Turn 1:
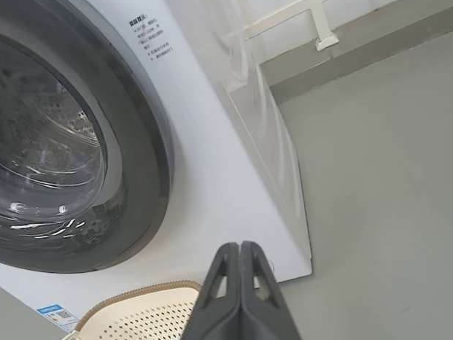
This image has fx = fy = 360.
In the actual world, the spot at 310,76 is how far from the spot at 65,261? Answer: about 877 millimetres
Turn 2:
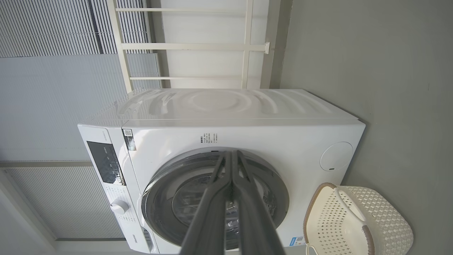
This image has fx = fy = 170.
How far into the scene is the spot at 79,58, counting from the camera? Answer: about 921 millimetres
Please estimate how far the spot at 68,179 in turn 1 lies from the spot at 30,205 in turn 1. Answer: about 89 millimetres
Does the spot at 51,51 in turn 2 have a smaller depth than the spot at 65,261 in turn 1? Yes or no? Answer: no
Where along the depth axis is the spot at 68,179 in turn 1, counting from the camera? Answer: about 547 millimetres
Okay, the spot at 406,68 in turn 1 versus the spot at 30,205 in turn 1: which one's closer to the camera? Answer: the spot at 30,205 in turn 1
